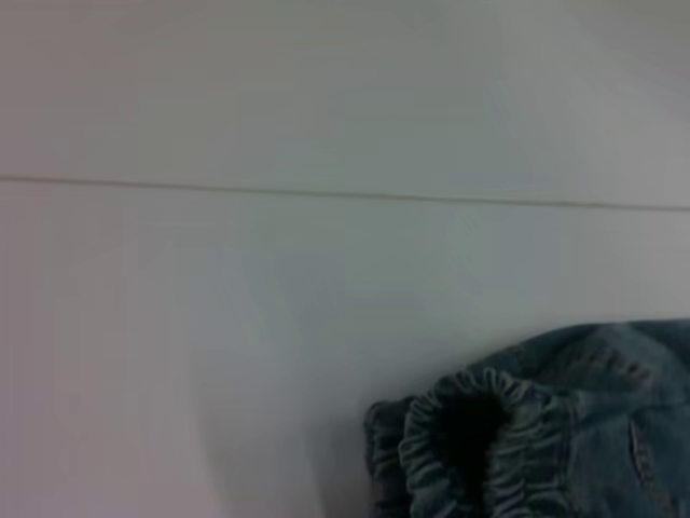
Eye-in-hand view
Q: Which lies at the greater depth: pixel 516,307 or pixel 623,41?
A: pixel 623,41
Q: Which lies at the greater depth: pixel 55,63 or pixel 542,340?
A: pixel 55,63
Q: Which lies at the greater depth: pixel 56,308 or pixel 376,228?
A: pixel 376,228
